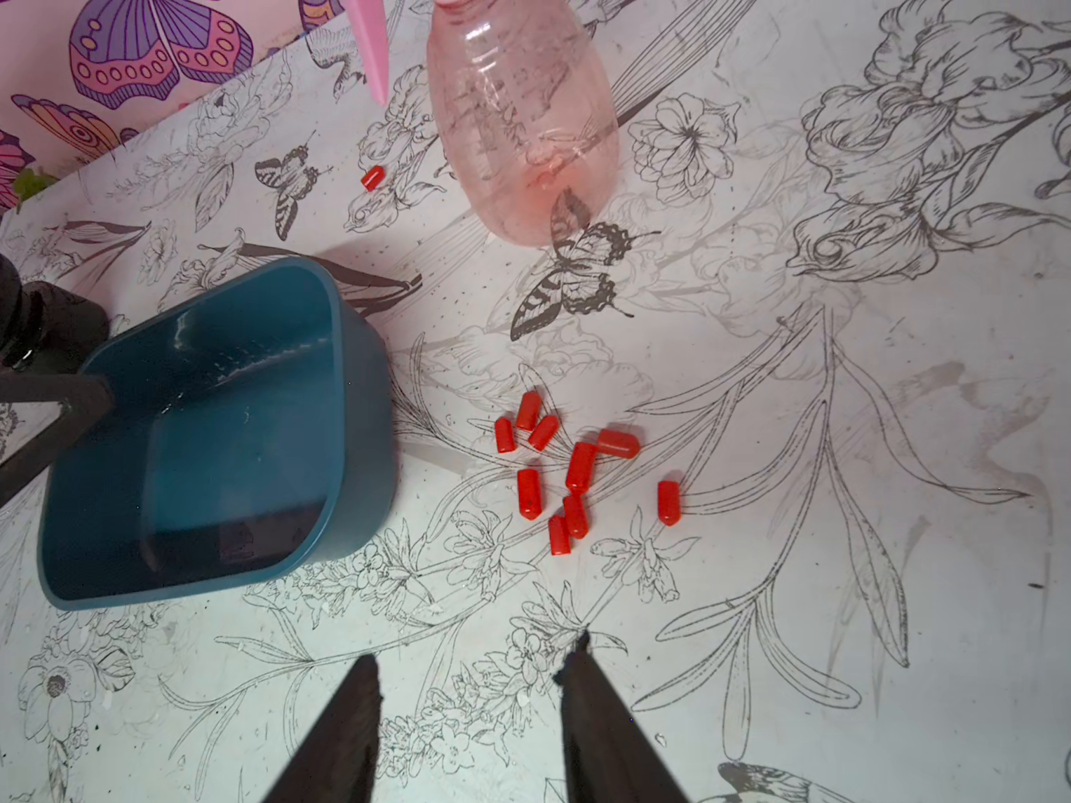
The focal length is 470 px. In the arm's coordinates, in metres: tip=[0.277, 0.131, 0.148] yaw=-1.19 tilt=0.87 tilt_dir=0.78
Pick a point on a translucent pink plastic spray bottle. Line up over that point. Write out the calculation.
Translucent pink plastic spray bottle: pixel (522, 106)
Going straight down, the gripper lands at: (601, 627)
Offset right in the picture ≈ -0.001 m
Offset up in the picture ≈ 0.196 m
Picture right, in the arm's axes = (cos(yaw), sin(yaw)) = (cos(-1.19), sin(-1.19)) = (0.372, -0.928)
Picture up, in the arm's axes = (-sin(yaw), cos(yaw)) = (0.928, 0.372)
Move = offset right * picture right + offset up * picture up = -0.001 * (0.372, -0.928) + 0.196 * (0.928, 0.372) = (0.182, 0.074) m
Target = tip + move = (0.277, 0.131) + (0.182, 0.074) = (0.459, 0.205) m
Distance to move = sqrt(0.182^2 + 0.074^2) = 0.196 m
Lined up to begin with (within 0.02 m)? 0.196 >= 0.02, so no
